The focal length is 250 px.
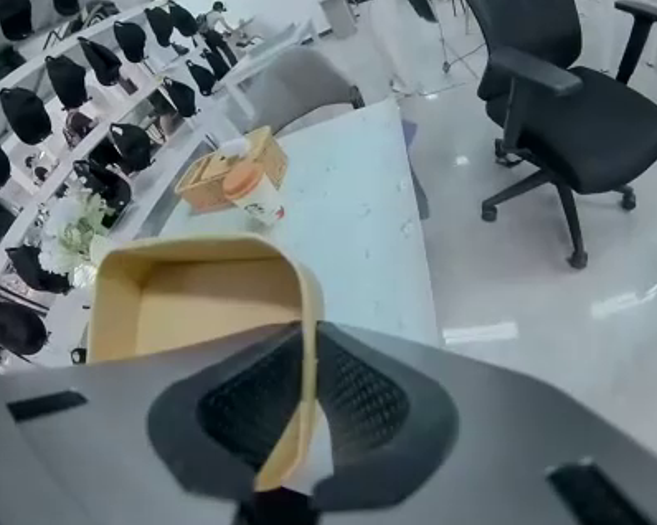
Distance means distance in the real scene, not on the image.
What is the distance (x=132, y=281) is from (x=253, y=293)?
97mm

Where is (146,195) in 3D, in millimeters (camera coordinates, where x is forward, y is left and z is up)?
(1029, 907, 292)

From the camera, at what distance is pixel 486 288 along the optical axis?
2.840ft

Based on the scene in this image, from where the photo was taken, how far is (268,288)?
0.15m

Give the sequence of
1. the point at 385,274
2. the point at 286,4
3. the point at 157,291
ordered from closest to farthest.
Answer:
1. the point at 157,291
2. the point at 385,274
3. the point at 286,4

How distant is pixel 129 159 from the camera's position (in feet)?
2.82

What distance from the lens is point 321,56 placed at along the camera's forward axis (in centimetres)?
75.1

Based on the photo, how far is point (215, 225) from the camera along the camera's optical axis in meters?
0.59

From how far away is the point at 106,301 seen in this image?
0.479 feet

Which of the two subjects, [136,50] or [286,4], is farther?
[286,4]

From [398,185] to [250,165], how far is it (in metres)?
0.26

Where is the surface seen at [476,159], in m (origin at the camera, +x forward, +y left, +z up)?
(1.105, -0.768, 0.491)

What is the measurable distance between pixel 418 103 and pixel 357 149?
4.849 feet

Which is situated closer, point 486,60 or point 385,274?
point 385,274

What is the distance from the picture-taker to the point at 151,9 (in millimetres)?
762

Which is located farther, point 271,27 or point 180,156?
point 271,27

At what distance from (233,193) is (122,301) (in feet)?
0.94

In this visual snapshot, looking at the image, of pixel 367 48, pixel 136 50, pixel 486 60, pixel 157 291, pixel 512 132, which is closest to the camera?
pixel 157 291

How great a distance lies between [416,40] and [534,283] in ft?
9.25

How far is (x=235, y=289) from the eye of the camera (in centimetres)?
15.3

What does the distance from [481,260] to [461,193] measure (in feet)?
1.13

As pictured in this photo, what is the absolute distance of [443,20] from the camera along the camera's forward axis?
6.773 feet

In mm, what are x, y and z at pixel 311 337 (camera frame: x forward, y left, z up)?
(114, 7, -34)
